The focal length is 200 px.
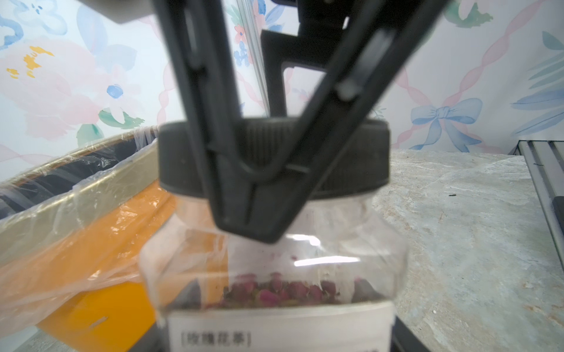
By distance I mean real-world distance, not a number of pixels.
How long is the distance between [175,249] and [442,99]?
67.1 cm

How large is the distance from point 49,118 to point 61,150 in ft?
0.195

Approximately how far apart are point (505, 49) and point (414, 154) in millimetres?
247

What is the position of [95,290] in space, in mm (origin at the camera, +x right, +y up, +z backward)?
(-162, -93, -175)

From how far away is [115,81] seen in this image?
457 millimetres

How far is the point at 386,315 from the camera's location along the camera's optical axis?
61 mm

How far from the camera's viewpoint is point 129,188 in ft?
0.575

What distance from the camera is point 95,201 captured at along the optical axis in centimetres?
15.8

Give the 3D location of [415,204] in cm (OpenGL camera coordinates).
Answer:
(27.5, -4.8, -39.5)

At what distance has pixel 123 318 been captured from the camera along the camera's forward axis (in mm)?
205

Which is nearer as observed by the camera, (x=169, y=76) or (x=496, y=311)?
(x=496, y=311)

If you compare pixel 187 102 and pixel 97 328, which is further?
pixel 97 328

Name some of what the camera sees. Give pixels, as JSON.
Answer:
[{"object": "squarish jar", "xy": [351, 243]}, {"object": "white printed label", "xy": [275, 332]}]

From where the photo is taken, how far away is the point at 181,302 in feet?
0.197

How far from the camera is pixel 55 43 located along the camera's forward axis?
0.381m

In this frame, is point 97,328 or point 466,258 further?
point 466,258

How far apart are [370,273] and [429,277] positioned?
12.20 inches

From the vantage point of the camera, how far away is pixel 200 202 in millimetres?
70
